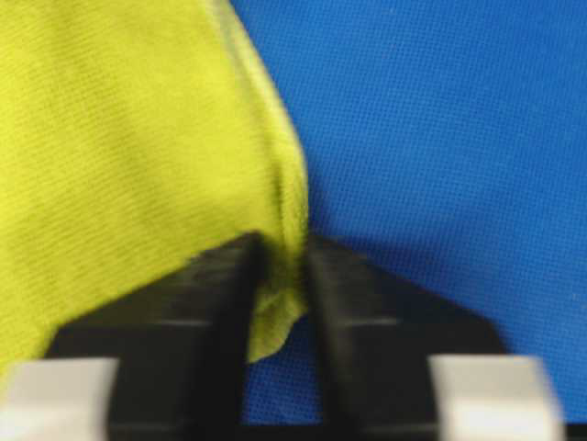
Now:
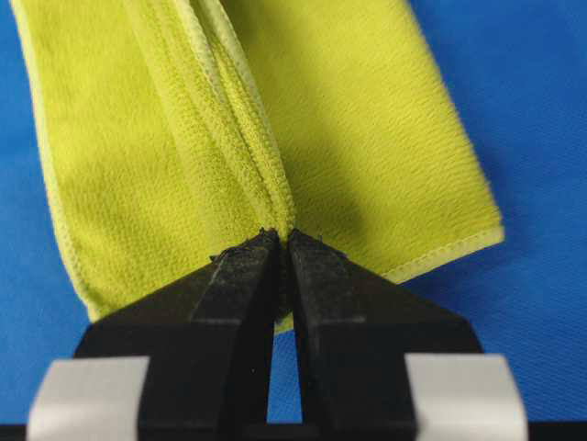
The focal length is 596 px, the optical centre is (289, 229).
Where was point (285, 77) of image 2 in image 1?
out of view
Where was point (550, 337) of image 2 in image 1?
out of view
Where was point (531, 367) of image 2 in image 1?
out of view
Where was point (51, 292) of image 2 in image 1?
out of view
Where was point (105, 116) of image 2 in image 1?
out of view
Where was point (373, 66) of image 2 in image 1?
out of view
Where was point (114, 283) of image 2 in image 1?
out of view
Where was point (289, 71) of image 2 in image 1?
out of view
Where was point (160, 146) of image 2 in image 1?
out of view
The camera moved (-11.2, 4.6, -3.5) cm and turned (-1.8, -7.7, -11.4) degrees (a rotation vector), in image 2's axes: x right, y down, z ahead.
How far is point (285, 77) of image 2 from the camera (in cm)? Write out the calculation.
In image 1: out of view, so can't triangulate
Depth by eye ≈ 19.7 cm
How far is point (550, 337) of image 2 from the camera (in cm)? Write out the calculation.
In image 1: out of view, so can't triangulate
Depth by eye ≈ 18.9 cm
